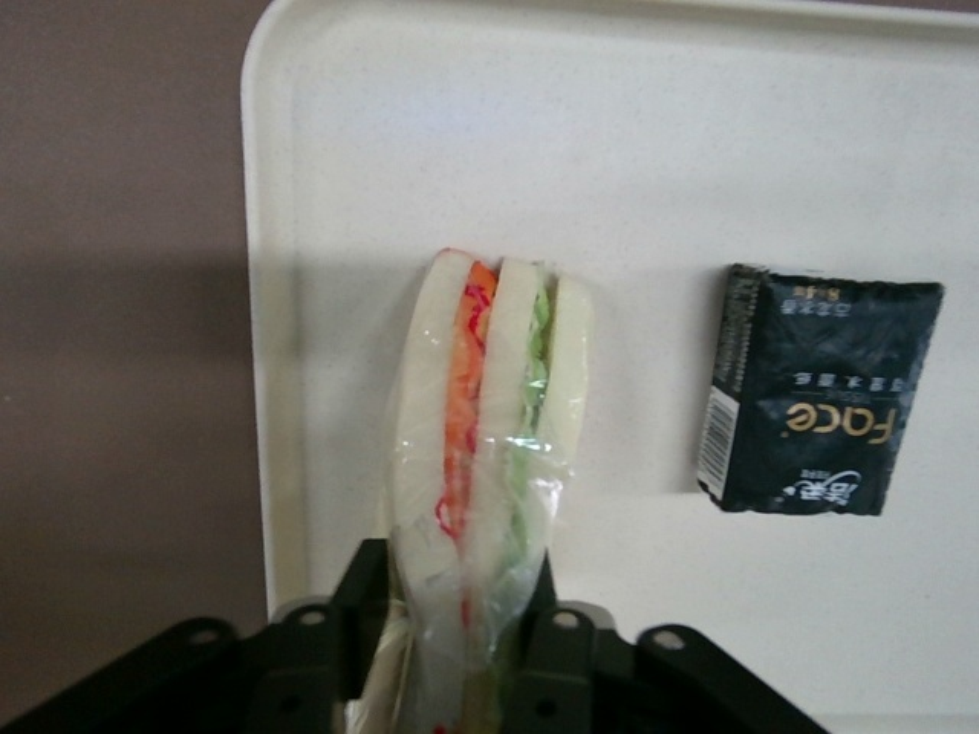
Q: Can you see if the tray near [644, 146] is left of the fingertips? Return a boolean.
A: False
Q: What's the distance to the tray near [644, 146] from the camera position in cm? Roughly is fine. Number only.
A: 18
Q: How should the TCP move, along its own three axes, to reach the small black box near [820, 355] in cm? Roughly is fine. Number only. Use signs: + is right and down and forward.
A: [11, -6, 1]
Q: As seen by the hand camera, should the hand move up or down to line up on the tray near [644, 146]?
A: up
